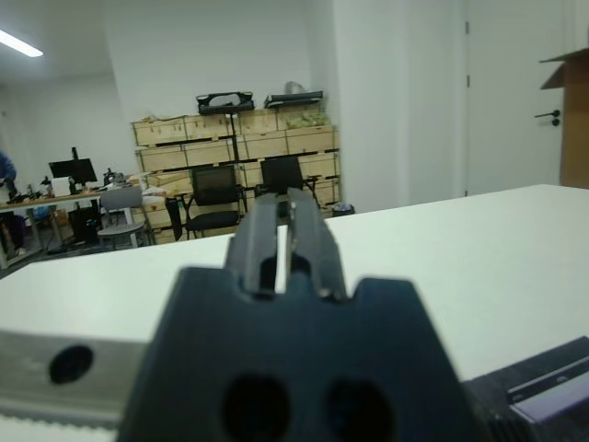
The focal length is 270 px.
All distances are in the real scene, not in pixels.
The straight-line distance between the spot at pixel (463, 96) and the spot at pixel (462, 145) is 1.6 feet.
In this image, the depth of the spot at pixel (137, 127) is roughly 9.2 feet.
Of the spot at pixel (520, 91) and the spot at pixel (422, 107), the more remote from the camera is the spot at pixel (422, 107).
